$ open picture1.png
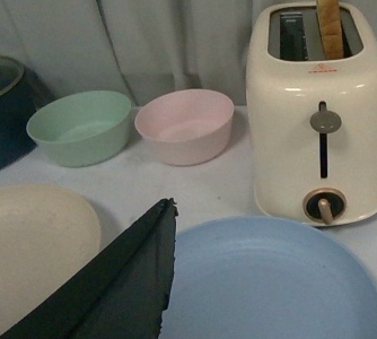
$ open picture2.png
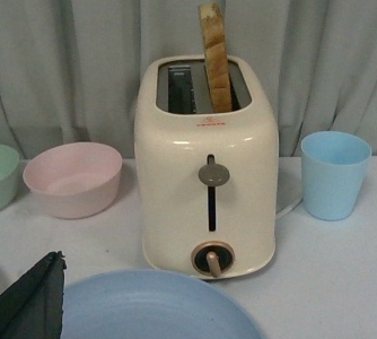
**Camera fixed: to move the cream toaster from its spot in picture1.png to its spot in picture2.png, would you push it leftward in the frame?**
Yes.

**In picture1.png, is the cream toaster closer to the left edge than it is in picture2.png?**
No.

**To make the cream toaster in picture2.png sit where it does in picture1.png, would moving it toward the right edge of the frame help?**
Yes.

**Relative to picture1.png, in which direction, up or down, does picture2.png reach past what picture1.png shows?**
Up.

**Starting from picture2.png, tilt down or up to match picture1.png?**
Down.

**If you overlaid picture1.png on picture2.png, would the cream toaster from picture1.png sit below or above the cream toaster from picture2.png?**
Above.

